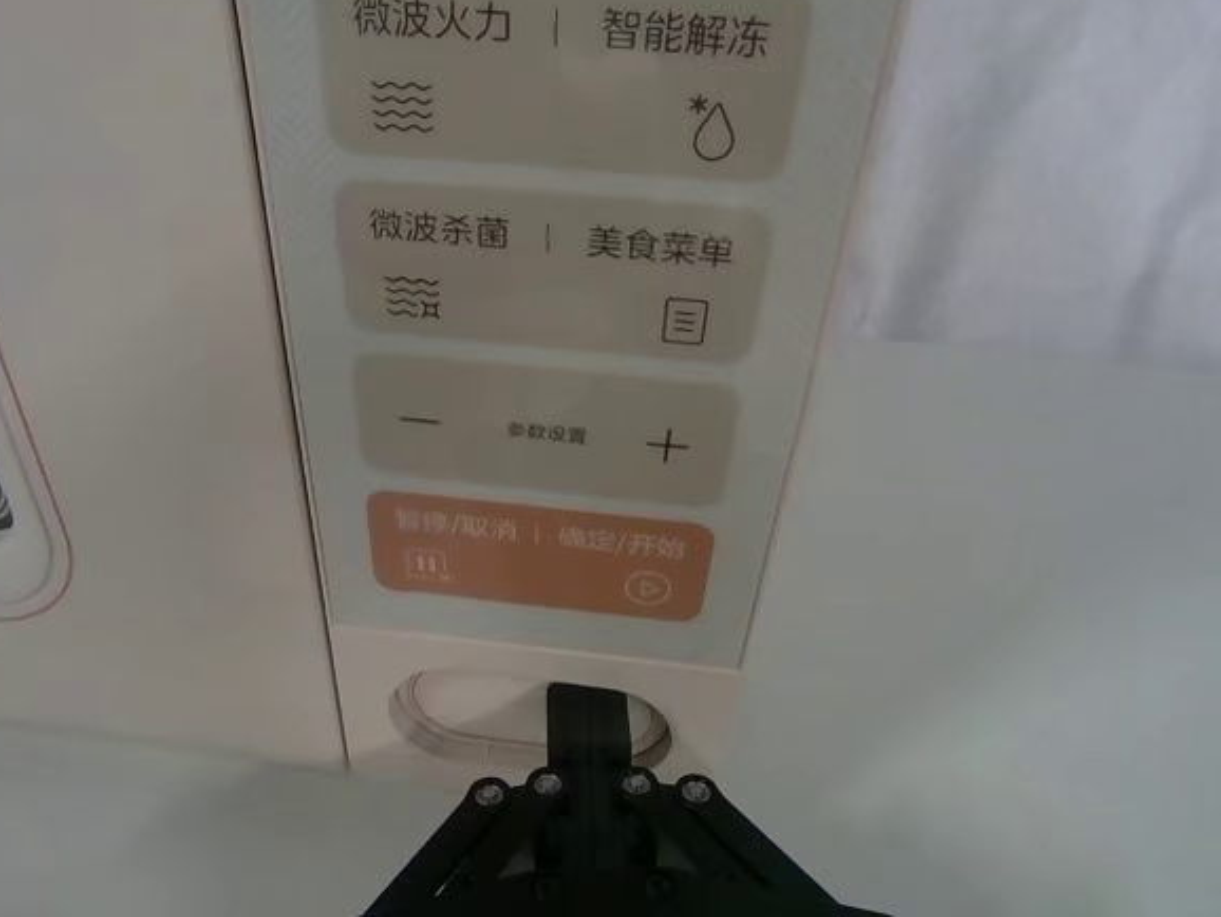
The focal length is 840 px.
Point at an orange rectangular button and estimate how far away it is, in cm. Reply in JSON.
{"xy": [537, 556], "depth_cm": 14.3}
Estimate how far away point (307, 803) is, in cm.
19.6
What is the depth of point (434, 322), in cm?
12.1
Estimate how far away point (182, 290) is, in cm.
12.4
